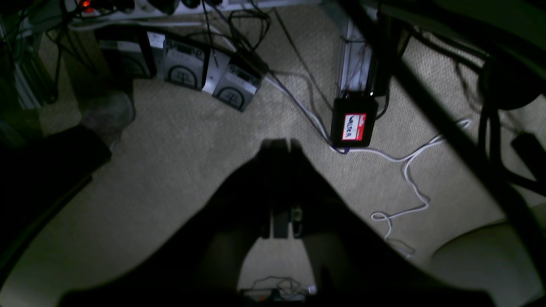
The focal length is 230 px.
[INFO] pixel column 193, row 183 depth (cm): 85.1
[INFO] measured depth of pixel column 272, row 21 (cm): 53.1
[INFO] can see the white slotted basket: No.
